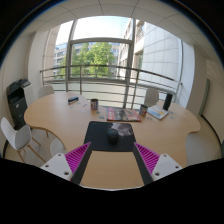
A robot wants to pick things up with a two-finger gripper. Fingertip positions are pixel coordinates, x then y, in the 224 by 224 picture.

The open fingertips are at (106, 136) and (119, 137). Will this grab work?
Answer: Yes

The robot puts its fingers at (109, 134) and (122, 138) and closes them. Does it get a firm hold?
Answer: No

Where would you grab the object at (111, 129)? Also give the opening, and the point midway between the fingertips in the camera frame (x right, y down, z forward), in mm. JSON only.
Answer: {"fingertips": [[105, 135], [119, 136]], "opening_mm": 81, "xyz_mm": [4, 142, 496]}

